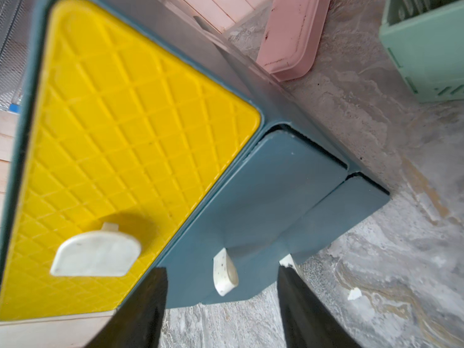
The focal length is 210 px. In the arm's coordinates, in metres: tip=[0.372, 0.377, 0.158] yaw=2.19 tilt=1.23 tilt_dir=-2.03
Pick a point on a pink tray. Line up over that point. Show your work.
Pink tray: pixel (295, 29)
Spot straight below the gripper: (361, 282)
Offset right in the image ≈ 0.013 m (as if seen from straight overhead; perspective puts the point's pixel left of the landing spot)
Offset up in the image ≈ 0.268 m
Image right, in the arm's axes = (cos(yaw), sin(yaw)) = (cos(2.19), sin(2.19)) = (-0.580, 0.814)
Image up, in the arm's axes = (-sin(yaw), cos(yaw)) = (-0.814, -0.580)
Move = offset right × image right + offset up × image up = 0.013 × (-0.580, 0.814) + 0.268 × (-0.814, -0.580) = (-0.226, -0.145) m
New position = tip + move = (0.372, 0.377) + (-0.226, -0.145) = (0.146, 0.232) m
Distance to move = √((-0.226)² + (-0.145)²) = 0.269 m
Lined up before moving (within 0.02 m)? 0.269 ≥ 0.02, so no
